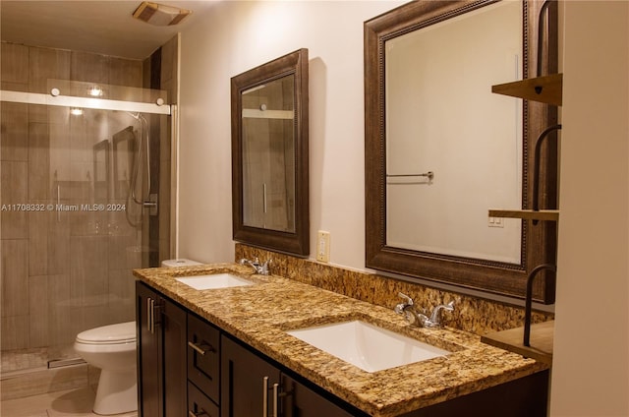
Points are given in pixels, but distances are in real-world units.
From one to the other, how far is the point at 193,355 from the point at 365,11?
1354 millimetres

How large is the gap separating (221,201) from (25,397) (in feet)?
5.81

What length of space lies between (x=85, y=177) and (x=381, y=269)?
2347mm

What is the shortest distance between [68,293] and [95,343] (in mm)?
666

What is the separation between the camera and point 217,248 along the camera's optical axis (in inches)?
119

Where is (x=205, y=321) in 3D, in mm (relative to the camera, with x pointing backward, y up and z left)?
(-1694, -365, 352)

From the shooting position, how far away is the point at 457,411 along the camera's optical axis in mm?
1046

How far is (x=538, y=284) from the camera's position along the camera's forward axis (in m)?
1.25

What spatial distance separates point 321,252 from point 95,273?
200 cm

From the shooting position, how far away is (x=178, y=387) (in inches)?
78.8

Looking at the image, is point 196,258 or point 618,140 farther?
point 196,258

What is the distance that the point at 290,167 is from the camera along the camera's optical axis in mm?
2270

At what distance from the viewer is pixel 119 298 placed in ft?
11.5

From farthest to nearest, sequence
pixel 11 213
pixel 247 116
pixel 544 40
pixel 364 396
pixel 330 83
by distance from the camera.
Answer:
pixel 11 213 > pixel 247 116 > pixel 330 83 > pixel 544 40 > pixel 364 396

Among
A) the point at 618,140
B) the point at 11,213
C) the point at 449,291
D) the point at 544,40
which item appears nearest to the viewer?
the point at 618,140

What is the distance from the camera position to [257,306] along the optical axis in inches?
67.6

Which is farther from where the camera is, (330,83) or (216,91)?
(216,91)

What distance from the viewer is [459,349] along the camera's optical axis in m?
1.30

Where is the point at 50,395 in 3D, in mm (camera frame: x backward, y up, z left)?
(-3260, -1169, 1647)

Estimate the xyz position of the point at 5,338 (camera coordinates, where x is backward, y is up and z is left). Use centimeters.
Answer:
(-349, -87, 206)

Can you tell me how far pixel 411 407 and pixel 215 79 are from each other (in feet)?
8.15

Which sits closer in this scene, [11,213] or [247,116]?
[247,116]

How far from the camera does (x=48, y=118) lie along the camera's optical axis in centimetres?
325
